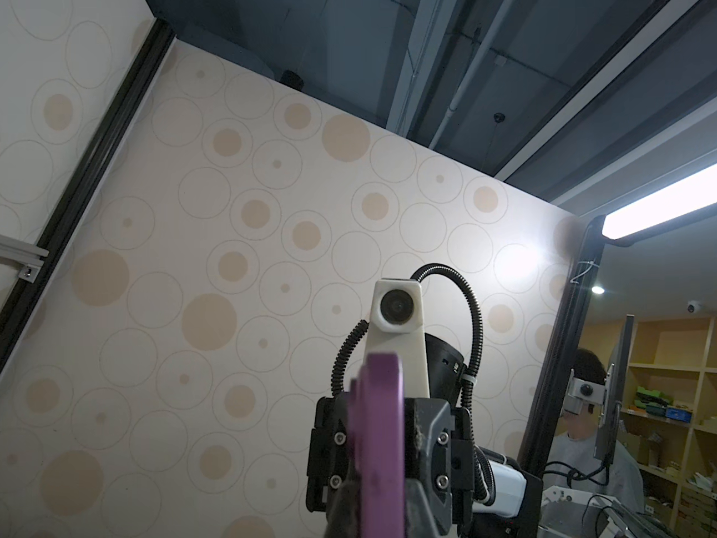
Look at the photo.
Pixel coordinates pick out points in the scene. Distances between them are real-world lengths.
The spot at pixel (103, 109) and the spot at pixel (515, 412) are 999 mm apart.
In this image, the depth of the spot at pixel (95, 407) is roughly 705 mm.
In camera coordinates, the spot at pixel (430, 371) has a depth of 311 mm.
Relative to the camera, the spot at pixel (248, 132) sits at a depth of 809 mm.
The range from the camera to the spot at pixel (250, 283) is 761 mm.
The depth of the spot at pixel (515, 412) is 745 mm.
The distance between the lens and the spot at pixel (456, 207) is 805 mm.
